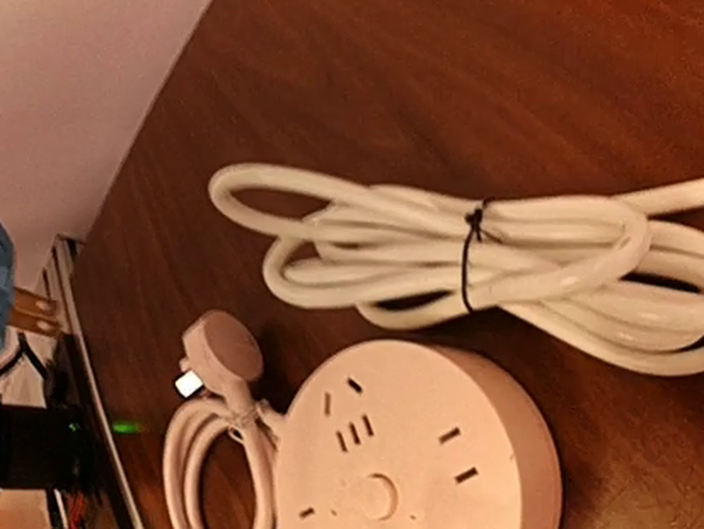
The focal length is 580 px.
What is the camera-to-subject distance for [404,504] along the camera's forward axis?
16.3 centimetres

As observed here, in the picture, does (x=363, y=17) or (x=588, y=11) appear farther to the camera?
(x=363, y=17)

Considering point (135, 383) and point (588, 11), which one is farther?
point (135, 383)

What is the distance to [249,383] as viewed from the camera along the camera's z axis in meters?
0.246

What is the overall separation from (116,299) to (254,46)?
0.200 metres

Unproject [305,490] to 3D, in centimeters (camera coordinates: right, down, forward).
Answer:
(-1.6, 7.9, 19.2)

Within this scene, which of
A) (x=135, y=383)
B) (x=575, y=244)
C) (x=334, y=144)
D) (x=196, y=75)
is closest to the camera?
(x=575, y=244)

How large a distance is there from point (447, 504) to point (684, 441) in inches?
2.77

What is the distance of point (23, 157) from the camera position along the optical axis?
428mm

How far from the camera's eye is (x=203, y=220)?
0.328 m

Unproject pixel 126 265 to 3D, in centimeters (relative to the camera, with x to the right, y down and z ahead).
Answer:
(-15.9, 0.0, 39.0)

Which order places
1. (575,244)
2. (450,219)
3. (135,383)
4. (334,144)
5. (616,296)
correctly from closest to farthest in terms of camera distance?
(616,296)
(575,244)
(450,219)
(334,144)
(135,383)

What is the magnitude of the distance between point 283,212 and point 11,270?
153mm

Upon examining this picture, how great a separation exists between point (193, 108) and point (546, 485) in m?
0.317

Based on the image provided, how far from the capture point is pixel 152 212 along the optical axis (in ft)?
1.239

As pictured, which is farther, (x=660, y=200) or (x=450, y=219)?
(x=450, y=219)

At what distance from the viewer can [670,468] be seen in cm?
13.9

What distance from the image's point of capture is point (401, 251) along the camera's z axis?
0.188m

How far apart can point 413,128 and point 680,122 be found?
10.8 centimetres

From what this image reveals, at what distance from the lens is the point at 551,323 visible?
0.529 ft

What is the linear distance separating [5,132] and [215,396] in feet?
1.017

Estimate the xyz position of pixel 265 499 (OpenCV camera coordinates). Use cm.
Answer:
(-3.6, 9.6, 22.2)

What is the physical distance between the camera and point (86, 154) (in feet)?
1.482
